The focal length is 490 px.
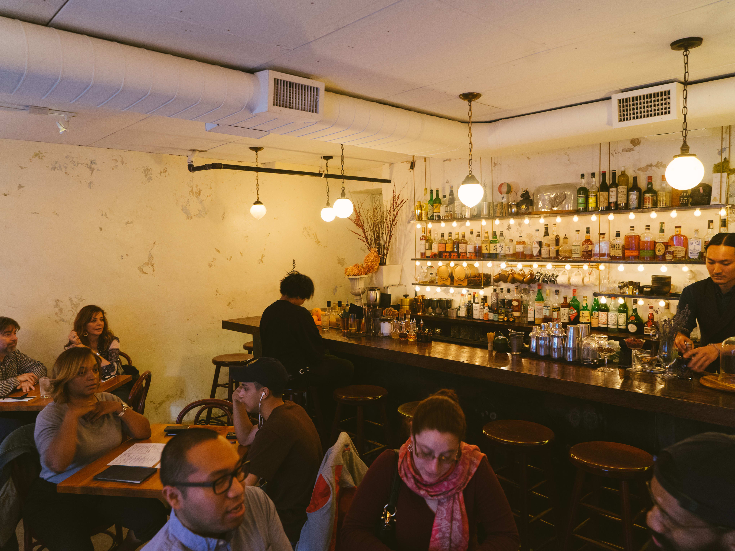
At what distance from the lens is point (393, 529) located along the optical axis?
1747mm

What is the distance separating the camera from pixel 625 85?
3.54 meters

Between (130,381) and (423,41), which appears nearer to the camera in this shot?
(423,41)

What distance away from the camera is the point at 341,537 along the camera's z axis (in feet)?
5.76

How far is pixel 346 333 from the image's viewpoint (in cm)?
448

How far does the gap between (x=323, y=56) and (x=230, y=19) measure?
0.66 meters

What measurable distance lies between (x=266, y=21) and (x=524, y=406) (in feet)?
8.96

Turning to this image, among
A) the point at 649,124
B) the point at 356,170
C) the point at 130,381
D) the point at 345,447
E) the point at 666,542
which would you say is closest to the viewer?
the point at 666,542

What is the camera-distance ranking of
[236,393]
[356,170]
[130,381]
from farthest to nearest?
[356,170], [130,381], [236,393]

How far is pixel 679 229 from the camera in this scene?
13.8ft

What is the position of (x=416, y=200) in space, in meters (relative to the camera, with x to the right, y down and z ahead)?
(0.61, -0.95, 6.16)

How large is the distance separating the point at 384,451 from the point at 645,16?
2.44 metres

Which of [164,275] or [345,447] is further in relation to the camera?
[164,275]

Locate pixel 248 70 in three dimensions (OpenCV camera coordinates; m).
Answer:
(-0.77, -1.33, 3.17)

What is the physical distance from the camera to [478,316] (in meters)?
5.43

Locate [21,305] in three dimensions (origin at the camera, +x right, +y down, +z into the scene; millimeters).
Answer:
(-3225, 276, 4582)

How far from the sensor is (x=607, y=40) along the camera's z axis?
2736 millimetres

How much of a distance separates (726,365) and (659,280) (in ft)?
6.32

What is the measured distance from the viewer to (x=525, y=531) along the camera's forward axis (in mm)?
2523

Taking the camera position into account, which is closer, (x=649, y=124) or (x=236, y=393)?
(x=236, y=393)

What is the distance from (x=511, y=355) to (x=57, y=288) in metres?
4.28

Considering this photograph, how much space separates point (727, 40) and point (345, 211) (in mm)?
3421

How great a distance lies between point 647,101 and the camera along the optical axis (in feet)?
11.4
